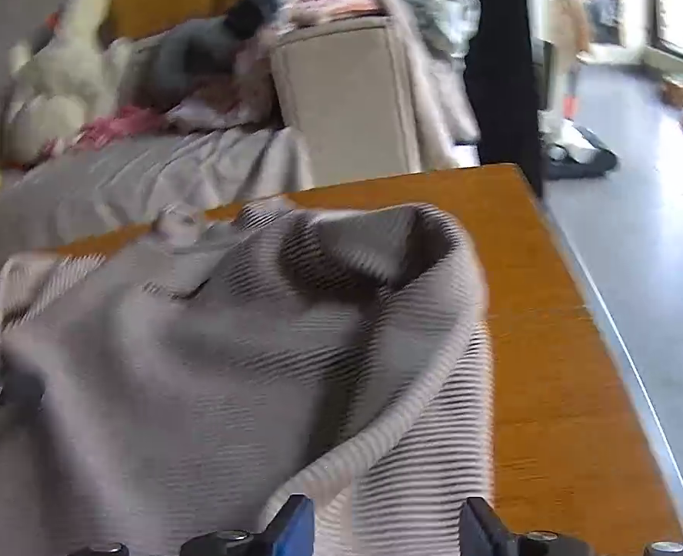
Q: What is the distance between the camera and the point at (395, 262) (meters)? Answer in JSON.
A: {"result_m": 0.333}
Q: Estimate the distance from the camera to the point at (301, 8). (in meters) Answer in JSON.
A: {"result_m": 1.078}
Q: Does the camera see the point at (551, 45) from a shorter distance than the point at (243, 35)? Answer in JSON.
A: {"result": false}
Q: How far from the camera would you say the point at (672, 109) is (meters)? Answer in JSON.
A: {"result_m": 2.602}
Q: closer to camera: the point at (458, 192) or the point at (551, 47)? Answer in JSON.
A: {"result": "point at (458, 192)"}
